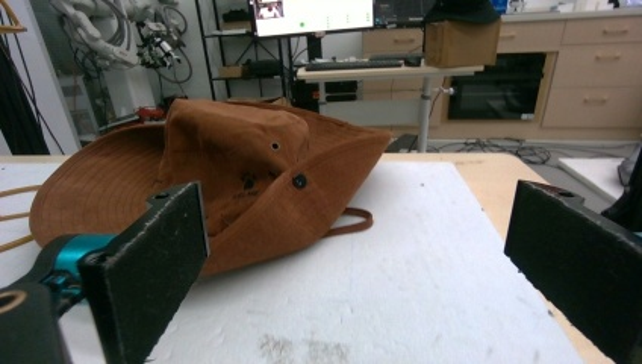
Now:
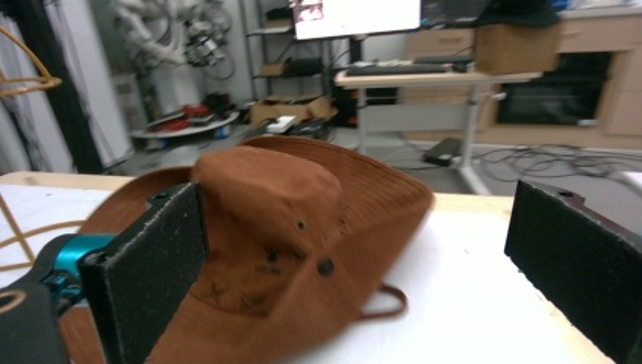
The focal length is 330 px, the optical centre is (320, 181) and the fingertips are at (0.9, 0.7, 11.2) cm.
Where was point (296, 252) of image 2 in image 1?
[271, 171]
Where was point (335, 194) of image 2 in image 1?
[304, 129]
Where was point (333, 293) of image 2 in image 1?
[307, 202]
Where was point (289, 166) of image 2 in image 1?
[261, 108]
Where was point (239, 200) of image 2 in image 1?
[217, 128]
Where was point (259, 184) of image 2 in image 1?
[234, 116]
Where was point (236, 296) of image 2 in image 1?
[216, 220]
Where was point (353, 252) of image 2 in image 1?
[323, 170]
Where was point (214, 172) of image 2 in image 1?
[190, 108]
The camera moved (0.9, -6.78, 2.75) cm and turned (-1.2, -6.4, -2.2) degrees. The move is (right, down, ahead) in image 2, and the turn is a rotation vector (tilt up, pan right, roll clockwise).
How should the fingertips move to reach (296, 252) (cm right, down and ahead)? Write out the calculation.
In image 1: (271, 171)
Lens distortion: small
With the camera's turn undone = (271, 171) rotated by (1.2, 6.4, 2.2) degrees = (309, 163)
Parallax in y = 163 - 252 = -89 px
Pixels from centre = 163 - 181 = -18 px
Depth = (focal length * move down - pixels from centre * move ahead) / parallax = (330 * (-6.78) - (-18) * 2.75) / (-89) = (-2237.4 - (-49.5)) / (-89) = -2187.9 / (-89) = 24.6 cm
Right of the camera = (x - centre x) * depth / focal length = (296 - 320) * 24.6 / 330 = -1.8 cm
Down from the camera = (y - centre y) * depth / focal length = (252 - 181) * 24.6 / 330 = 5.3 cm
Offset = (right, down, depth) - fingertips = (-1.8, 5.3, 24.6) - (0.9, 0.7, 11.2) = (-2.7, 4.6, 13.4) cm
Would the fingertips close on that exact spot? no
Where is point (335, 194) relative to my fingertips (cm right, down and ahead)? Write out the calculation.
In image 1: (304, 129)
Lens distortion: small
With the camera's turn undone = (304, 129) rotated by (1.2, 6.4, 2.2) degrees = (343, 122)
Parallax in y = 122 - 194 = -72 px
Pixels from centre = 122 - 181 = -59 px
Depth = (focal length * move down - pixels from centre * move ahead) / parallax = (330 * (-6.78) - (-59) * 2.75) / (-72) = (-2237.4 - (-162.25)) / (-72) = -2075.15 / (-72) = 28.8 cm
Right of the camera = (x - centre x) * depth / focal length = (335 - 320) * 28.8 / 330 = 1.3 cm
Down from the camera = (y - centre y) * depth / focal length = (194 - 181) * 28.8 / 330 = 1.1 cm
Offset = (right, down, depth) - fingertips = (1.3, 1.1, 28.8) - (0.9, 0.7, 11.2) = (0.4, 0.4, 17.6) cm
Would the fingertips close on that exact spot? no
